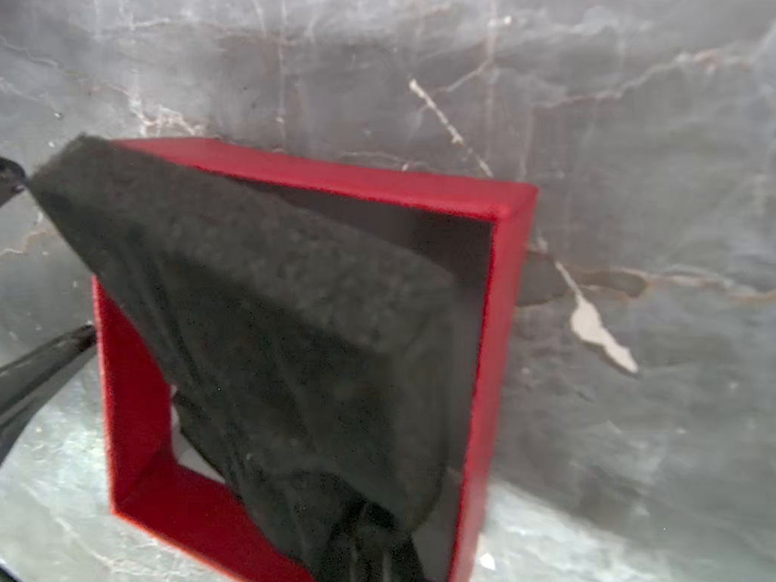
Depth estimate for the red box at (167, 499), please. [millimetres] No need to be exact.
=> The camera is 118 mm from the red box at (167, 499).
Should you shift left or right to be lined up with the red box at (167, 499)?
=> Left.
